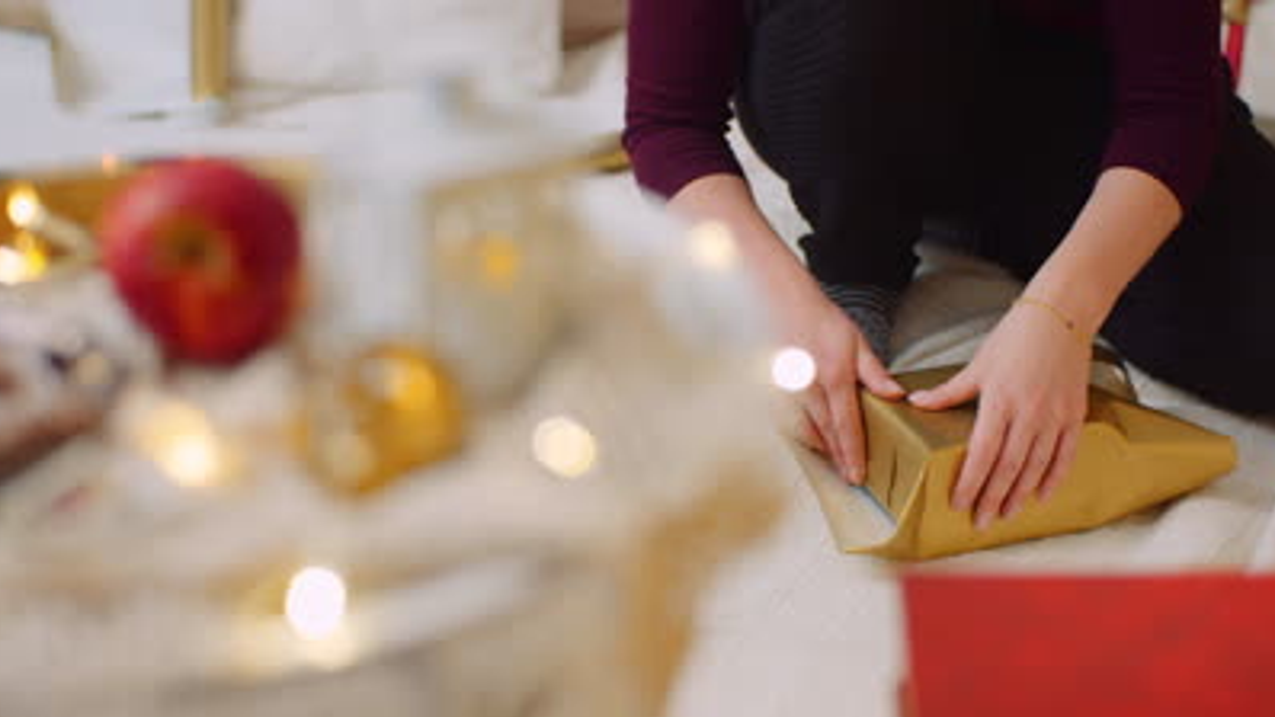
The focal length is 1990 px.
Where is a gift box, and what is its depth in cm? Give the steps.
Position in the image: (1081, 504)
Opposite edges: (821, 497), (1234, 446)
Apparent size = sqrt((1234 - 821)**2 + (497 - 446)**2) = 416 px
Real size ~ 25.6 cm
Distance = focal length * real size / apparent size = 1990 * 25.6 / 416 = 122.5 cm
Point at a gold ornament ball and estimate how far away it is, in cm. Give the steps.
Position in the image: (382, 420)
Opposite edges: (305, 459), (453, 382)
Apparent size = sqrt((453 - 305)**2 + (459 - 382)**2) = 167 px
Real size ~ 6.4 cm
Distance = focal length * real size / apparent size = 1990 * 6.4 / 167 = 76.3 cm
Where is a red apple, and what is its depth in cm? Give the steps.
Position in the image: (203, 257)
Opposite edges: (136, 177), (270, 337)
Apparent size = sqrt((270 - 136)**2 + (337 - 177)**2) = 209 px
Real size ~ 8.1 cm
Distance = focal length * real size / apparent size = 1990 * 8.1 / 209 = 77.1 cm
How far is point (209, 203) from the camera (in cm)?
76.6
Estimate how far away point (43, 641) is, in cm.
69.3
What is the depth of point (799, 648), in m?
1.164
